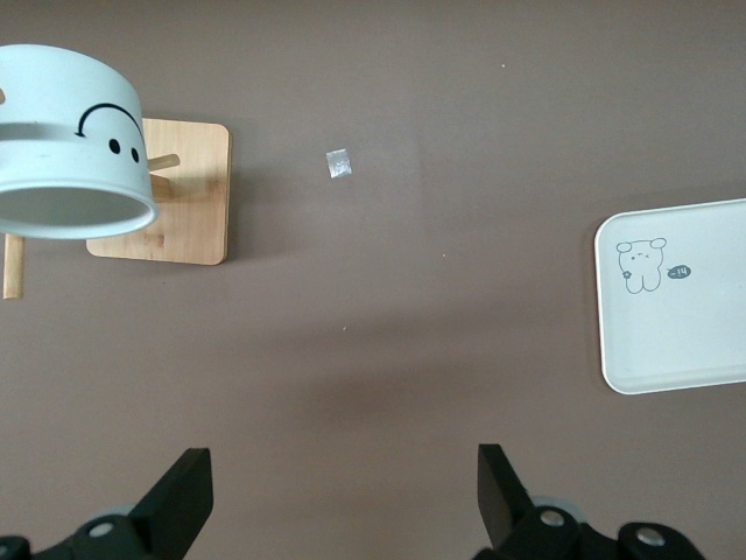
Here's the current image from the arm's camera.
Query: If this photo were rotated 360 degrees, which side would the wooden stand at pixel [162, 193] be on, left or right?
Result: Left.
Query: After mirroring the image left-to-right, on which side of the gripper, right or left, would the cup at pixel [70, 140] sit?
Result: Right.
